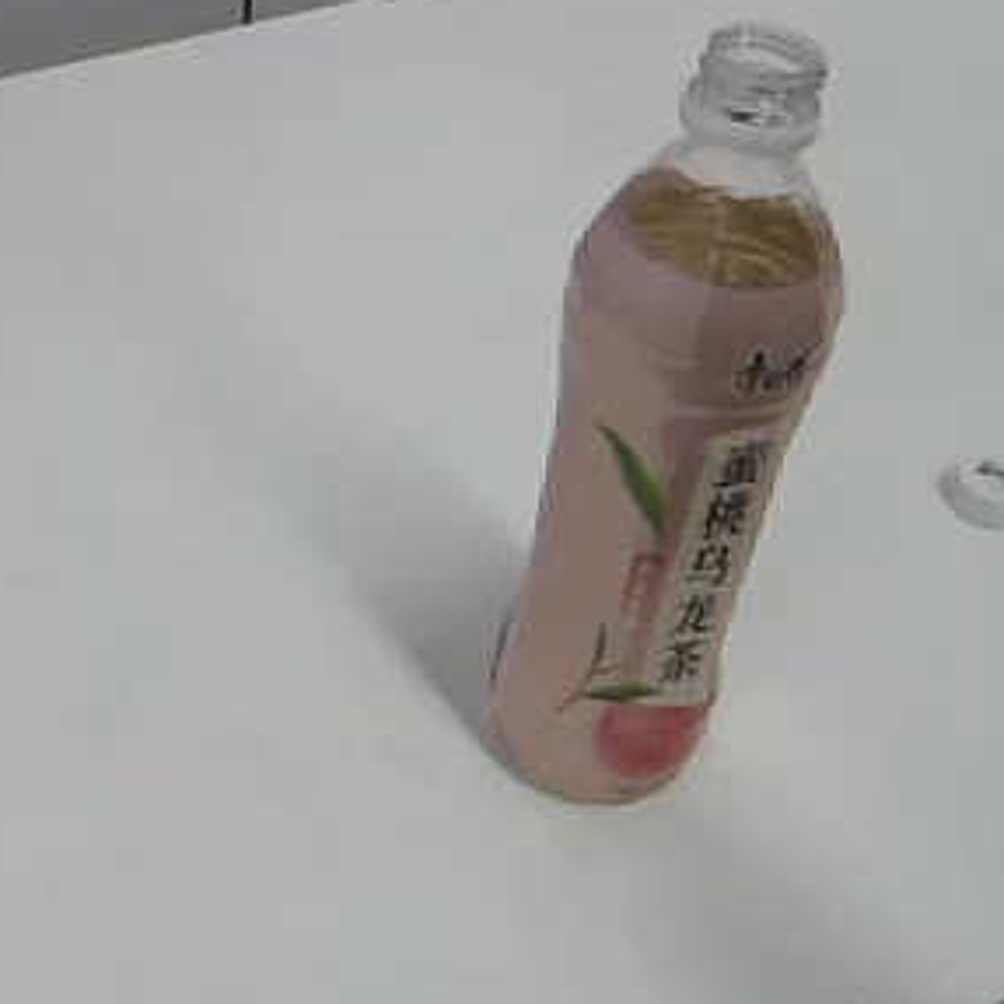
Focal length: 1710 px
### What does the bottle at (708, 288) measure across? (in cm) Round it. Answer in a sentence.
The breadth of the bottle at (708, 288) is about 5 centimeters.

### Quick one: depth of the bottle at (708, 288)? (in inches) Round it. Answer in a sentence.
Seen from the camera, the bottle at (708, 288) lies at a depth of 12 inches.

